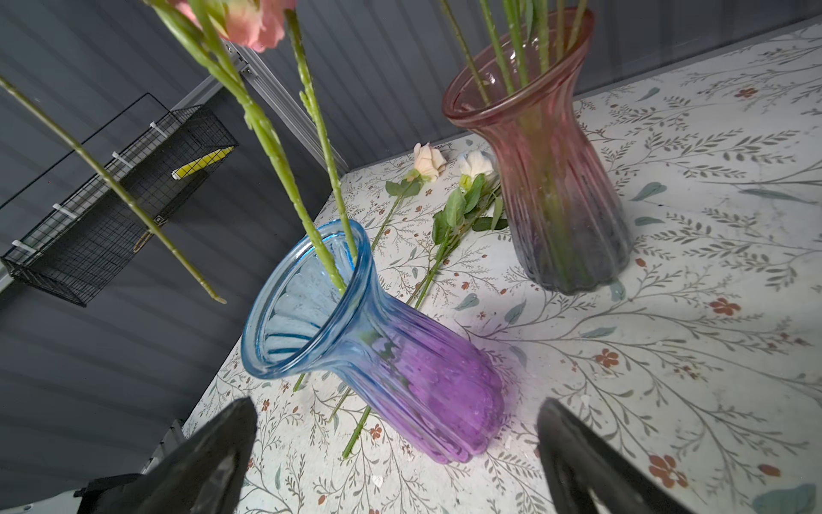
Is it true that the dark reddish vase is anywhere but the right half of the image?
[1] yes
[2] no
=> 2
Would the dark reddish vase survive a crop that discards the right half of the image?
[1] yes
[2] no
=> 2
